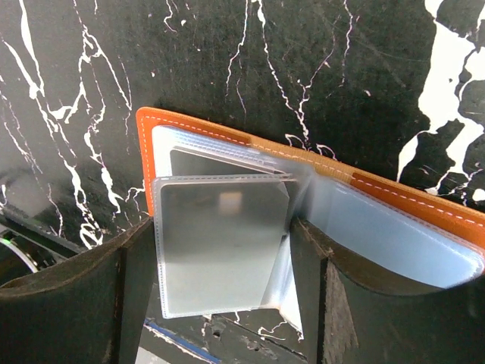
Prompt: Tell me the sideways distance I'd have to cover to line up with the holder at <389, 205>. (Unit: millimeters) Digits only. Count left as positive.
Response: -63

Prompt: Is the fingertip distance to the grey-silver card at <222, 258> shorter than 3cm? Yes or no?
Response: yes

